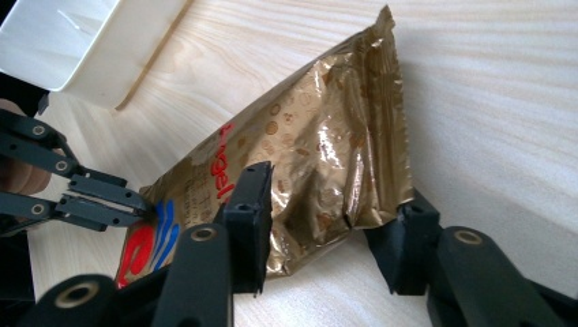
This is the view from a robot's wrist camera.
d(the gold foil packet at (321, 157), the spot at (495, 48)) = 0.088 m
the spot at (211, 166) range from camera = 0.136 m
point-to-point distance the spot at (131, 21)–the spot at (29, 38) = 0.157 m
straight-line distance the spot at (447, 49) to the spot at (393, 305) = 0.106 m
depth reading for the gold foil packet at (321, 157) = 0.089 m
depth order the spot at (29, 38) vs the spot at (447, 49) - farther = the spot at (29, 38)
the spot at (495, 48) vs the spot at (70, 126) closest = the spot at (495, 48)
